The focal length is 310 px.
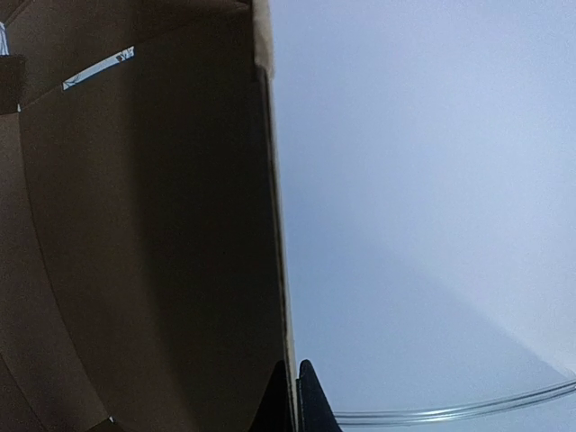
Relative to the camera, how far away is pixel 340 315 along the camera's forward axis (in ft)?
2.046

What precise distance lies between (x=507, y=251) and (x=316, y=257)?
41.0 cm

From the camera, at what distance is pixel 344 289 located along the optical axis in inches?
24.06

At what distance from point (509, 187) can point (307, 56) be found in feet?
1.576

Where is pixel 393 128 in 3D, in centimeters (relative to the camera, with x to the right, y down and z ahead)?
(19.4, -16.0, 53.5)

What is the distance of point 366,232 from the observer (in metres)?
0.582

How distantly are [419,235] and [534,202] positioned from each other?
0.888 ft

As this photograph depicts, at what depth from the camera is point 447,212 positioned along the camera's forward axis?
1.782 feet

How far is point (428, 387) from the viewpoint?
61.8 cm

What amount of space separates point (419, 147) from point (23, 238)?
59.5cm

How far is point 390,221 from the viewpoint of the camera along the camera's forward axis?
0.569 m

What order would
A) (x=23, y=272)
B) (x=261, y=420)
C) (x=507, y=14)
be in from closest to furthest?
(x=261, y=420) → (x=23, y=272) → (x=507, y=14)

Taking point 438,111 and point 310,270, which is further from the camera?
point 310,270

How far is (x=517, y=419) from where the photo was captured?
514 mm

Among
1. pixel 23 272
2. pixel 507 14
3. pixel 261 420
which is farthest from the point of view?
pixel 507 14

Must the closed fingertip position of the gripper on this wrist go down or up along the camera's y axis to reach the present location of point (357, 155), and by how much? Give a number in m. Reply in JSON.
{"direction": "up", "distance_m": 0.163}

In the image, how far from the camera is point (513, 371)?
0.567 m

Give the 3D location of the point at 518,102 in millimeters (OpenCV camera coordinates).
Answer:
(461, -226, 469)

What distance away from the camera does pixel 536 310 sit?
532 mm

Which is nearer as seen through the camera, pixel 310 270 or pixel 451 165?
pixel 451 165

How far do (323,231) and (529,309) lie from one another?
20.71 inches

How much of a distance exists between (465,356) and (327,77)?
2.253 feet

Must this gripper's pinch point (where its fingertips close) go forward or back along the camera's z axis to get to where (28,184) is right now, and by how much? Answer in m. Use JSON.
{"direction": "forward", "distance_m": 0.096}

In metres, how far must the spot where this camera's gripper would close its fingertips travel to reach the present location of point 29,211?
0.242

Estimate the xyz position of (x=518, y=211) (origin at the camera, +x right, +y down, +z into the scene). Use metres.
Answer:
(0.470, -0.007, 0.509)

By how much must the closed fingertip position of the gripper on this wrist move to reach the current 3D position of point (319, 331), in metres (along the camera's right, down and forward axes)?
(0.064, 0.205, 0.548)

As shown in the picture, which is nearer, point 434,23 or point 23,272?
point 23,272
